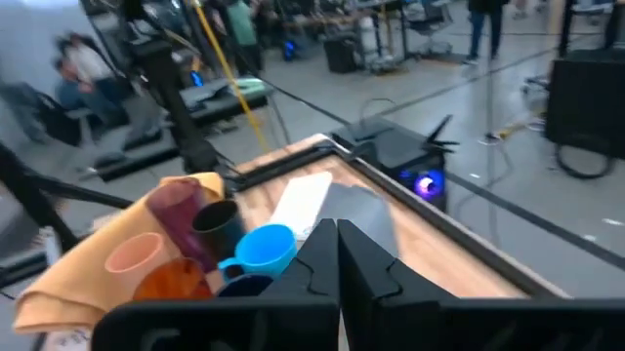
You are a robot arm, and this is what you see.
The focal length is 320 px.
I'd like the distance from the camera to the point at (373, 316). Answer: 0.07 metres.
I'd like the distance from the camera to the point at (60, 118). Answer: 3.78 metres.
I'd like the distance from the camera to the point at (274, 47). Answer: 5.87 metres.
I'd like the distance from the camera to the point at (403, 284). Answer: 0.06 metres.
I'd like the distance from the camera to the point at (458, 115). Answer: 2.97 metres.
